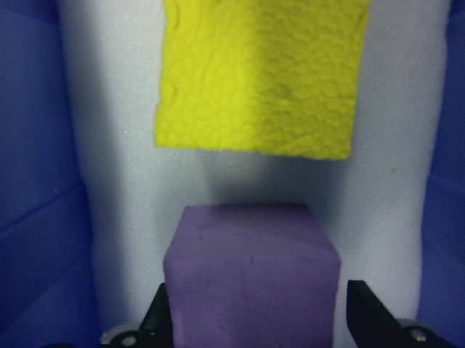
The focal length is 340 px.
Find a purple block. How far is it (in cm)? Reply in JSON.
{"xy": [252, 270], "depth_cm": 12.2}
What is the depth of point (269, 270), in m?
0.12
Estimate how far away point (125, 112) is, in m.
0.16
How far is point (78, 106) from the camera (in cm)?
16.1
